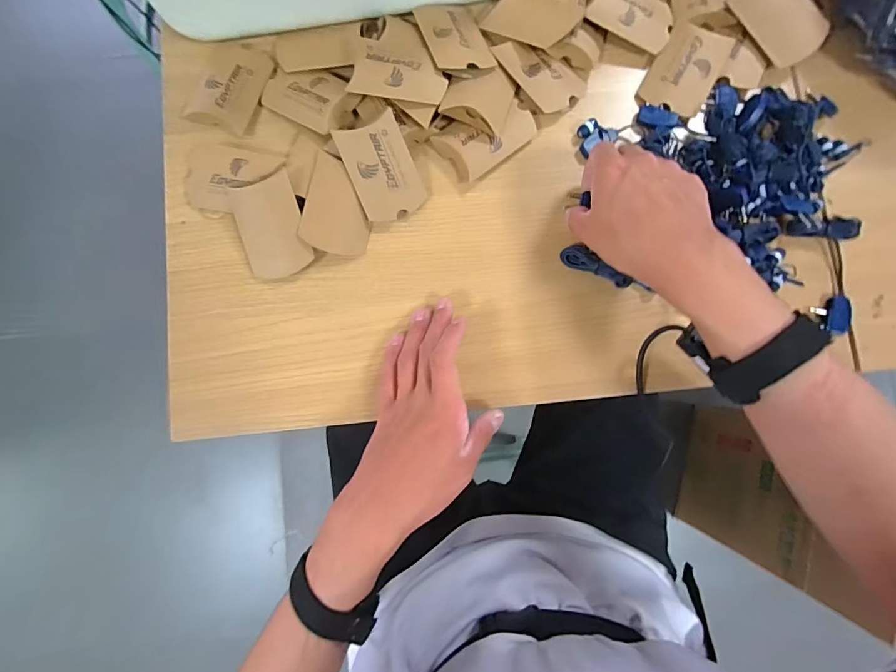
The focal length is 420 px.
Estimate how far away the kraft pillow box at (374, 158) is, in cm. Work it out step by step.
Edge pixels: (356, 128), (397, 219)
Actual size ≈ 8.8 cm
Size in the image = √((397 - 356)² + (219 - 128)²) = 100 px
Depth = focal length · actual size / size in the image = 420 · 8.8 / 100 = 37.0 cm
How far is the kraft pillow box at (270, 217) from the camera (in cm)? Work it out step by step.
Edge pixels: (256, 183), (287, 277)
Actual size ≈ 8.8 cm
Size in the image = √((287 - 256)² + (277 - 183)²) = 99 px
Depth = focal length · actual size / size in the image = 420 · 8.8 / 99 = 37.3 cm
